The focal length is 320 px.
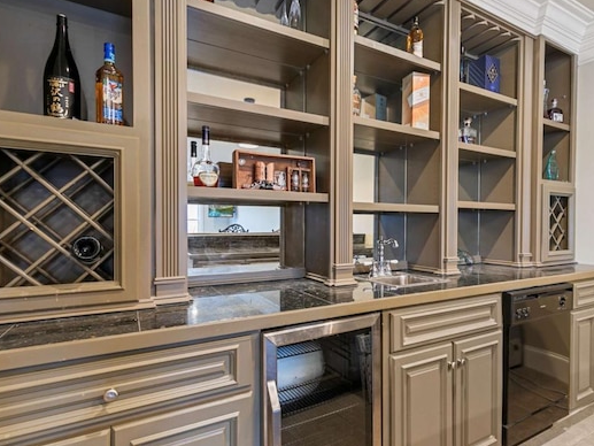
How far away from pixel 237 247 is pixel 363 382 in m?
0.89

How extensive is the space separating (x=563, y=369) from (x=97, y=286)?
2.44 m

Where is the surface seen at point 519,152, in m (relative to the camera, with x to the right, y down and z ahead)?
(1.53, -0.48, 2.19)

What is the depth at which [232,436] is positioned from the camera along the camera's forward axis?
1012 mm

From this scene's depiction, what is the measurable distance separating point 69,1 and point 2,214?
0.85m

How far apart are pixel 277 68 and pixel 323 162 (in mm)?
576

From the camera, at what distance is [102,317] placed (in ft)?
3.46

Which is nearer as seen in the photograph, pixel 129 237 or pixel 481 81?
pixel 129 237

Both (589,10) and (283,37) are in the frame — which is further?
(589,10)

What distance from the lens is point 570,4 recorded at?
2152 millimetres

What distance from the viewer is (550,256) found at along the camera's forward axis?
7.47ft

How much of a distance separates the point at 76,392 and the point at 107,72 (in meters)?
1.03

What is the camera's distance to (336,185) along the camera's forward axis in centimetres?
157

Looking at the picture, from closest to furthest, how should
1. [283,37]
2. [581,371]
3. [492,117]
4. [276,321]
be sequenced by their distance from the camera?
[276,321] < [283,37] < [581,371] < [492,117]

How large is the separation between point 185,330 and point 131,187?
1.75 ft

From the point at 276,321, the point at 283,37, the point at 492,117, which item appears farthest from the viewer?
the point at 492,117

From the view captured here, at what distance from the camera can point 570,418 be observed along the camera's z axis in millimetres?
2024

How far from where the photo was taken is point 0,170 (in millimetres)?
1115

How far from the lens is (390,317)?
1.29 m

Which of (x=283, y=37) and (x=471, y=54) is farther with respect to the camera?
(x=471, y=54)

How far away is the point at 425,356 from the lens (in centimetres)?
136

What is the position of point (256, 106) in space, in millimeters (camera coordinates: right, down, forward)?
(-171, -500, 1407)

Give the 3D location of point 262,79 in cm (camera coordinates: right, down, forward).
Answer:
(-19, -78, 180)
